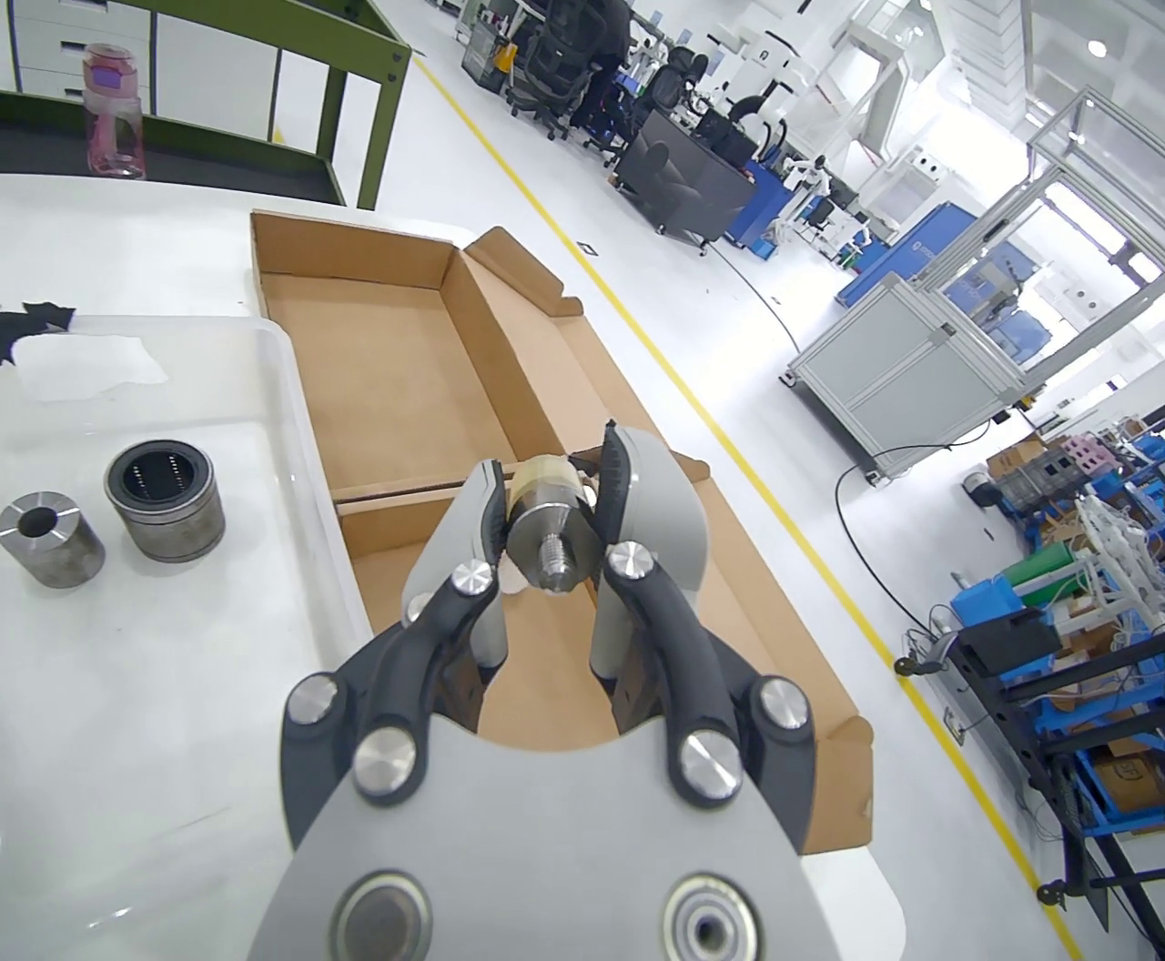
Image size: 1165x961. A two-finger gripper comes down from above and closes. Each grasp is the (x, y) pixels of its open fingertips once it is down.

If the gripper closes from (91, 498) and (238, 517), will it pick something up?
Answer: Yes

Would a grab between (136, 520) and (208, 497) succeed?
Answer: No

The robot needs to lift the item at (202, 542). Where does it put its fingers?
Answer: [[95, 520], [236, 480]]

